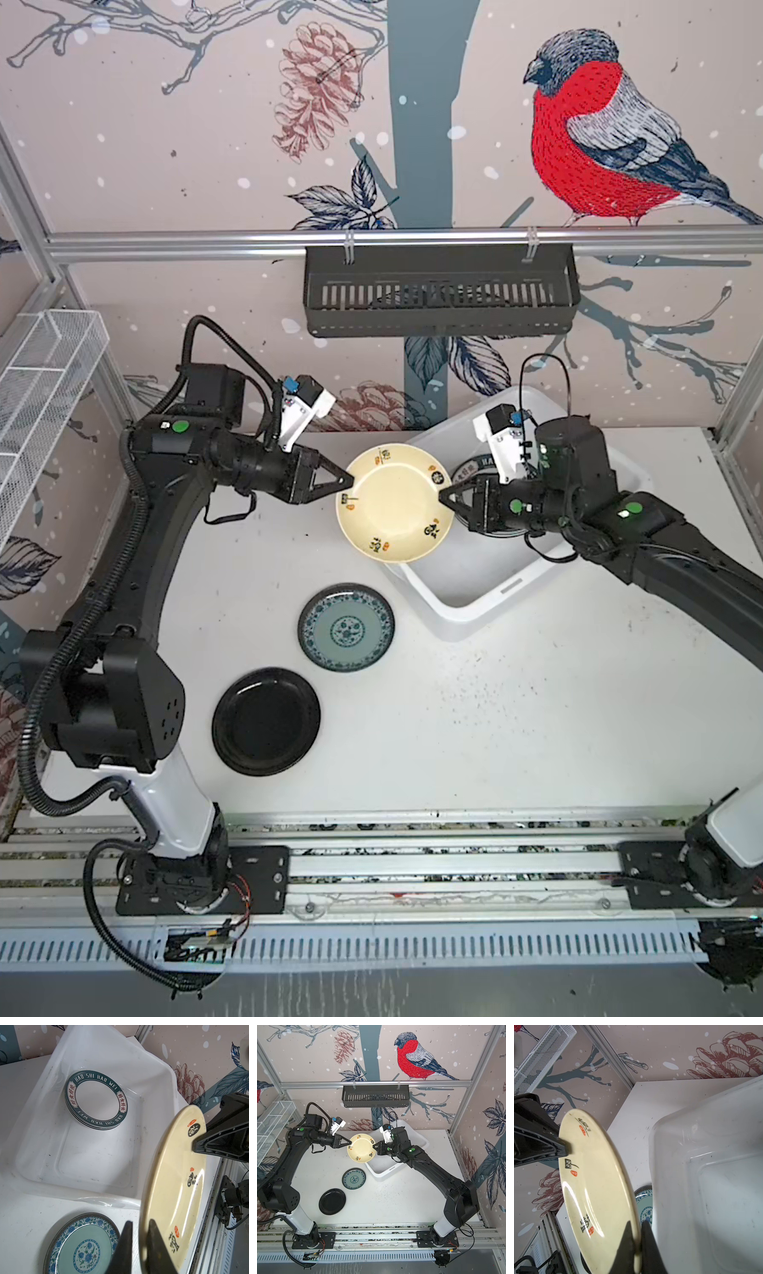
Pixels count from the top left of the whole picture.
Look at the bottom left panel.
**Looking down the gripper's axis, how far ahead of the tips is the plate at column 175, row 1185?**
Around 57 mm

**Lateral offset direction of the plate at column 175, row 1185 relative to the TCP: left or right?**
Right

